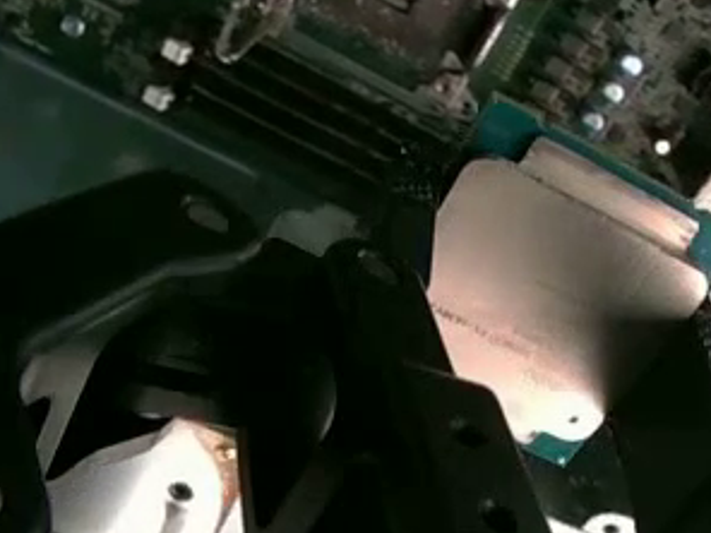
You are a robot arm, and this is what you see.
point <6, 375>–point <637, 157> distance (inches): 13
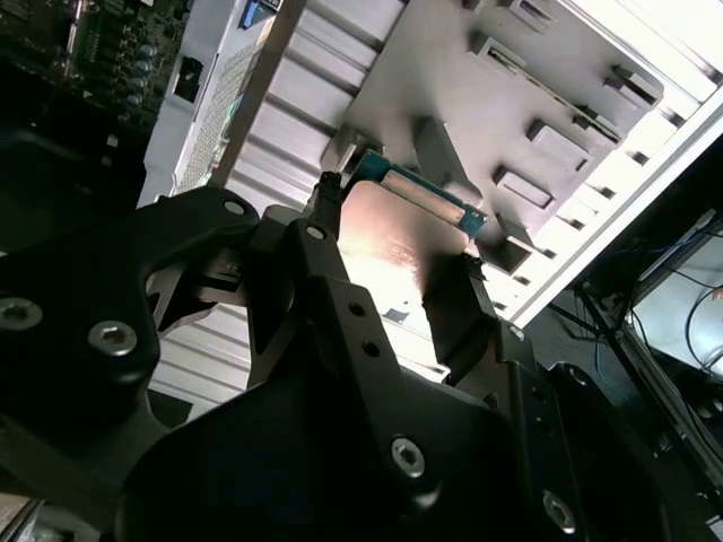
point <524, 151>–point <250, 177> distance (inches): 10
